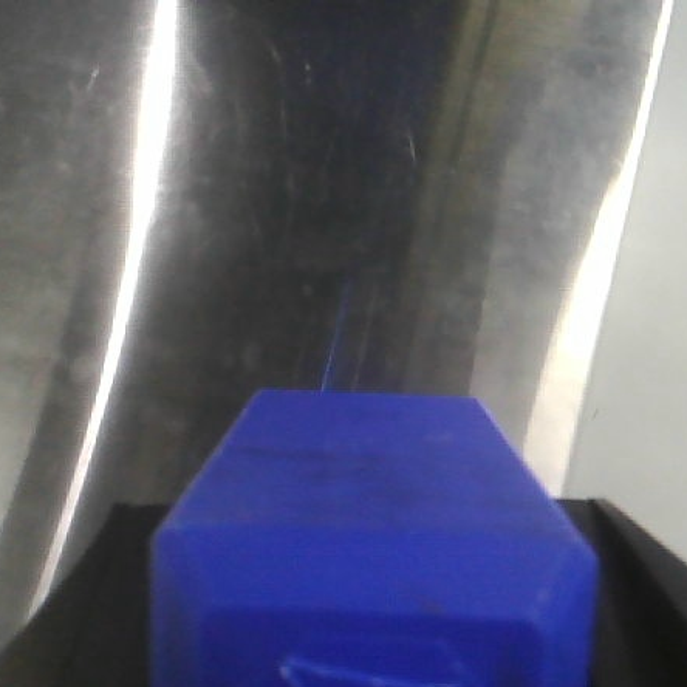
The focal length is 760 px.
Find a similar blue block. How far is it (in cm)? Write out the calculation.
Location: (369, 512)
Opposite edges: (152, 566), (596, 566)
Size in the image = 596 − 152 = 444 px
True size ≈ 4.1 cm
Distance = focal length × true size / size in the image = 760 × 4.1 / 444 = 7.0 cm
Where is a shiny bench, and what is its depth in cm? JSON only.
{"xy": [300, 186], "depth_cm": 21.7}
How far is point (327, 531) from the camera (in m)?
0.074
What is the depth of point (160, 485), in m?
0.213
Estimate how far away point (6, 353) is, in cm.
21.3
